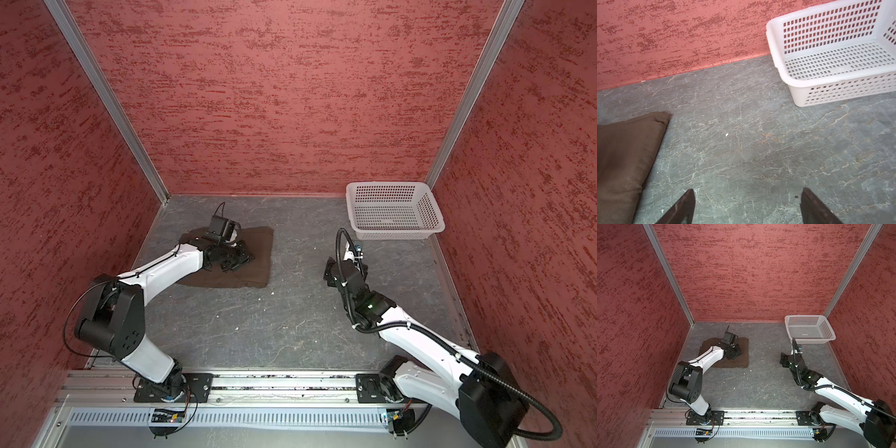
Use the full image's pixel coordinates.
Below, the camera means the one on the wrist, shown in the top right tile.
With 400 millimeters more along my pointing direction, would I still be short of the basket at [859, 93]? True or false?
False.
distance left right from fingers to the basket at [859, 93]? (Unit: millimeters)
Right 239 millimeters.
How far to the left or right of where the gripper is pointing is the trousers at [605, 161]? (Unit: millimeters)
Left 355 millimeters.
